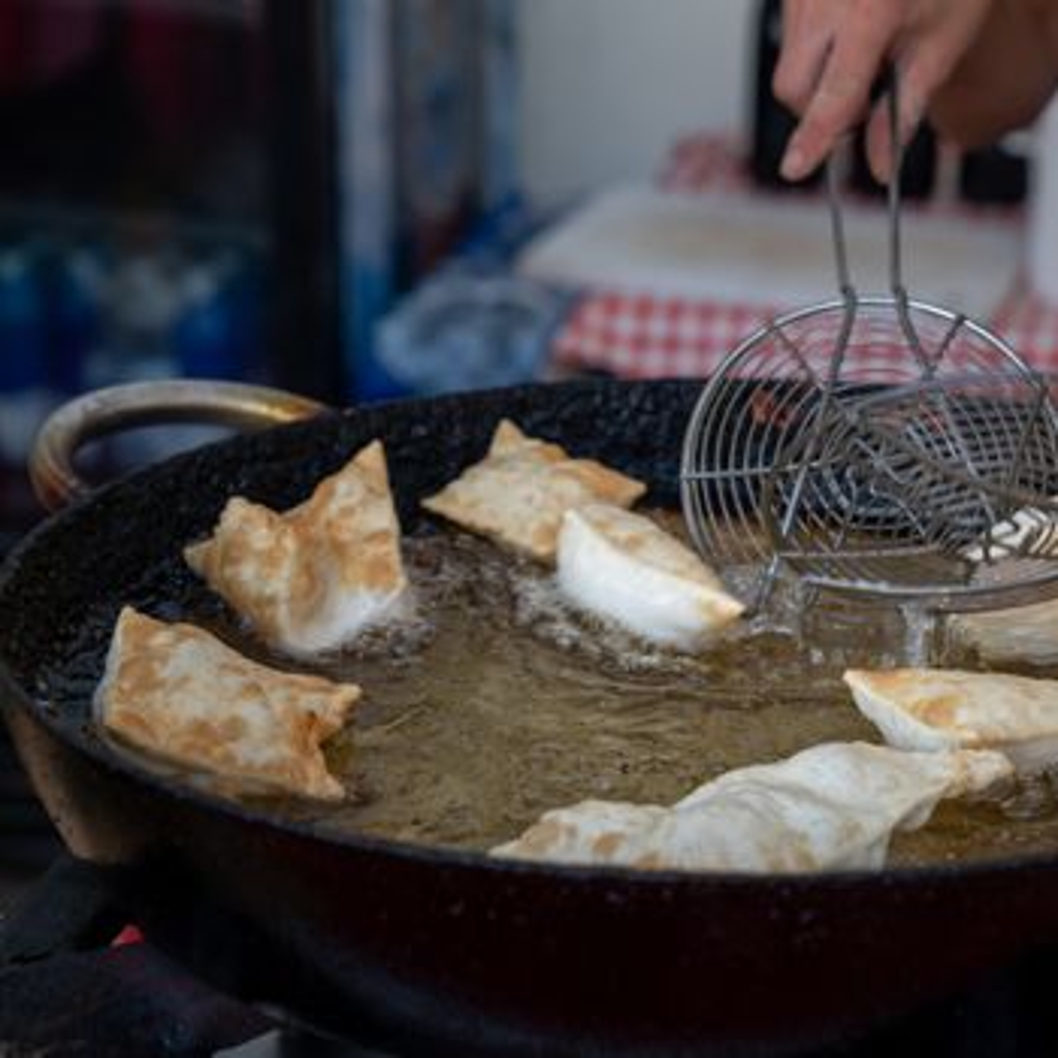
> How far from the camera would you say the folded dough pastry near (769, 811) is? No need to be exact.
41 in
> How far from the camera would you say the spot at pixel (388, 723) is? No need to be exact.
45 in
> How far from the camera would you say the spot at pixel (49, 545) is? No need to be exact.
46 in
